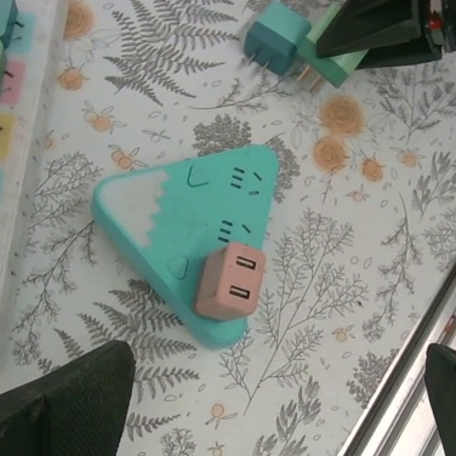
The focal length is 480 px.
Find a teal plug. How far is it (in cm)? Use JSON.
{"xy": [273, 39], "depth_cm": 38.4}
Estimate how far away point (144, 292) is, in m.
0.339
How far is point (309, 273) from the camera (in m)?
0.369
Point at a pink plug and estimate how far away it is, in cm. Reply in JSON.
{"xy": [233, 273], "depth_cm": 27.1}
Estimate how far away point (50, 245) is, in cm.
33.4
